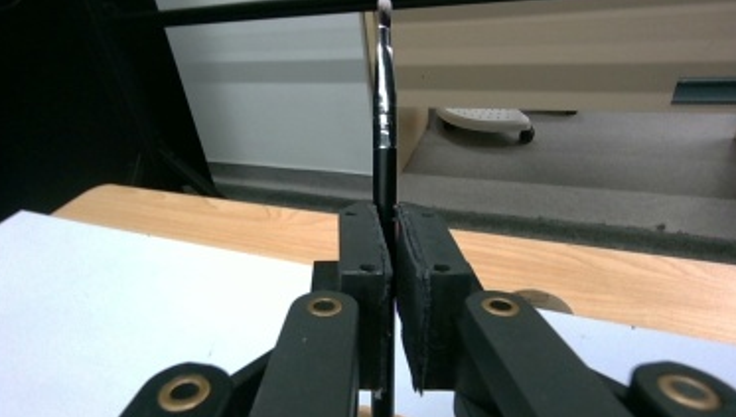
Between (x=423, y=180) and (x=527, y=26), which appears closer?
(x=527, y=26)

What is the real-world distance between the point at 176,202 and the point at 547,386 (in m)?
0.502

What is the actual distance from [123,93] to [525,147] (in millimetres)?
1460

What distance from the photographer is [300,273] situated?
1.099 feet

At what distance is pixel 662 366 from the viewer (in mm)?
60

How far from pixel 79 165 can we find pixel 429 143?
51.05 inches

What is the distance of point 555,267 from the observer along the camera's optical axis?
0.339 meters

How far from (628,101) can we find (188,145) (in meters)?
1.359

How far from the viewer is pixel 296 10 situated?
0.998 metres

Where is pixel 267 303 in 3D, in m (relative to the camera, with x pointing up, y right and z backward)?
(-0.070, -0.075, -0.313)

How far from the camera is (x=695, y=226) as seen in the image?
4.132 feet

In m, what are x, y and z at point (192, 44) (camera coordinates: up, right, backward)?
(0.573, -0.615, -1.474)

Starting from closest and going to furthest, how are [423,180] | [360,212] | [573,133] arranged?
[360,212] < [423,180] < [573,133]

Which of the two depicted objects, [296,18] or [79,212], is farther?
[296,18]

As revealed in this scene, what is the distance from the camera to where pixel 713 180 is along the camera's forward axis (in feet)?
4.660

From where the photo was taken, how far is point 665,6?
1035mm

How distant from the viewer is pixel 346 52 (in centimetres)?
131.7

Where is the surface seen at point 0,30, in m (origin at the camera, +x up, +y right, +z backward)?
(0.447, -0.924, -1.035)

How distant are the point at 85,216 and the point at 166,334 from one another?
0.903 ft

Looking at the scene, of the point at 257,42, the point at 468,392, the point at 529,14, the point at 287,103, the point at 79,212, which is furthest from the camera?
the point at 287,103

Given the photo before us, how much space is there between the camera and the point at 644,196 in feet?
4.584

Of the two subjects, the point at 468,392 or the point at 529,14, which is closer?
the point at 468,392

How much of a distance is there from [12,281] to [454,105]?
1196 mm
